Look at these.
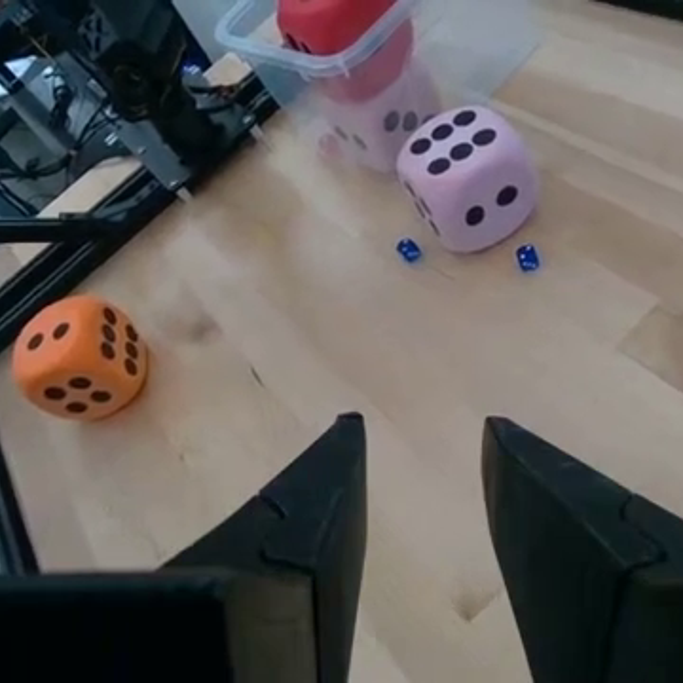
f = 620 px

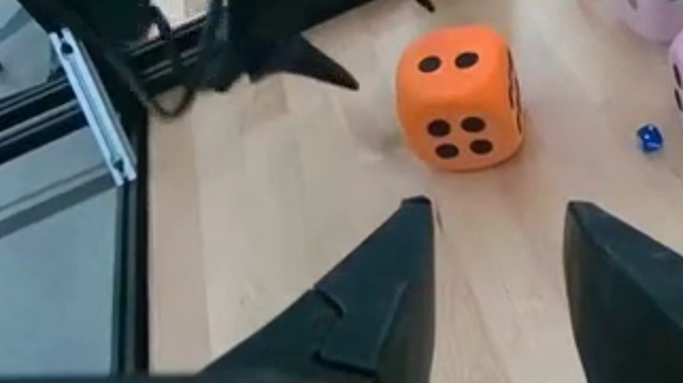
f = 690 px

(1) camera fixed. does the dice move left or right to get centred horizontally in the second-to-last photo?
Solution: Right.
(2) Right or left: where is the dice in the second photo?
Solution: Right.
